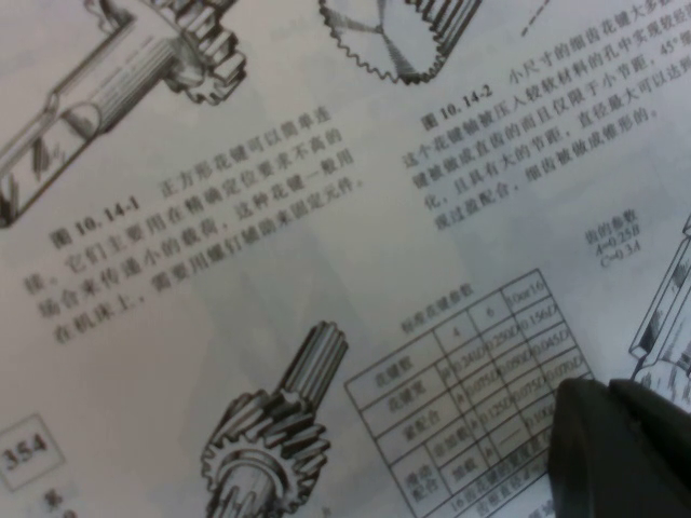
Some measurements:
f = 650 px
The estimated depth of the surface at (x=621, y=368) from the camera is 12.0 cm.
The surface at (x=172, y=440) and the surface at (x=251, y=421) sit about 1.3 cm from each other.
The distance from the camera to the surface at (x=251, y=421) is 10.6 cm.
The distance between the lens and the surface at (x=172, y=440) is 10.3 cm.
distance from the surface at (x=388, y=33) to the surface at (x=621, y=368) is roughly 7.3 cm
